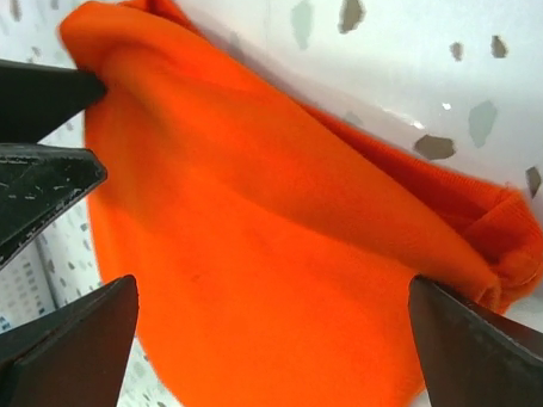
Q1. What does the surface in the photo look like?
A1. It is a white surface speckled with grey and brown patches.

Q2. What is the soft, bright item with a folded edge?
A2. It is a piece of orange cloth.

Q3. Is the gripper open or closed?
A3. The gripper is open, with its dark fingers spread apart.

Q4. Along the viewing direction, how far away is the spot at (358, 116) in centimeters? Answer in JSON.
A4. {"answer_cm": 16.8}

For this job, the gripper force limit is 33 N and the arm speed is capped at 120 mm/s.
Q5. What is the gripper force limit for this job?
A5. 33 N

